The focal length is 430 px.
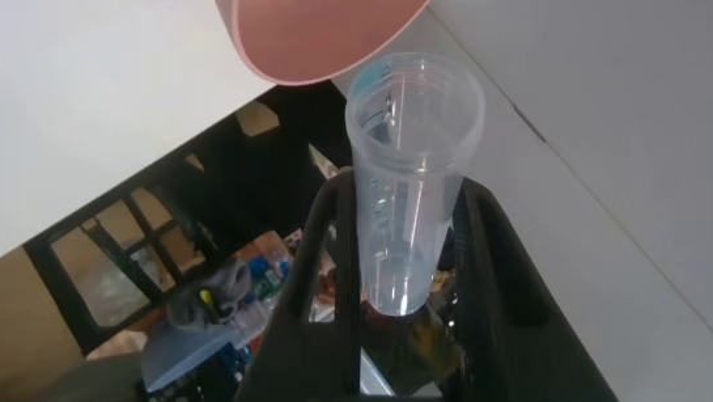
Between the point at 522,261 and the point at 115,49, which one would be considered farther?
the point at 115,49

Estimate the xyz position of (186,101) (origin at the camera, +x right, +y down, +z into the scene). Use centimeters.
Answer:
(-12.8, -7.5, 32.6)

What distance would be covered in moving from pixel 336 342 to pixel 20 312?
1554 millimetres

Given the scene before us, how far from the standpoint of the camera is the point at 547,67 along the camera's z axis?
33.4 centimetres

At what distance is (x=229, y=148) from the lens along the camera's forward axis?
33.88 inches

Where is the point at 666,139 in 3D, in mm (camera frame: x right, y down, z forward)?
(211, -42, 281)

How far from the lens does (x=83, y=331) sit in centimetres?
76.9

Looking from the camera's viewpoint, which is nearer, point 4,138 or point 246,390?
point 246,390

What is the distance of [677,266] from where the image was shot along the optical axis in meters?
0.335

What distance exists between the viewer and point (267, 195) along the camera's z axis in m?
0.852

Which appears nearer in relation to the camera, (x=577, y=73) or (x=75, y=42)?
(x=75, y=42)

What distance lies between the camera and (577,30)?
11.58 inches

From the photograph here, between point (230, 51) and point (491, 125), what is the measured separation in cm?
26.5

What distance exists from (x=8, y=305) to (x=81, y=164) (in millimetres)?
1231

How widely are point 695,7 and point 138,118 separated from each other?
354 millimetres

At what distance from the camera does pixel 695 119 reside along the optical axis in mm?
257

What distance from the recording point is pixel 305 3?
0.881 feet
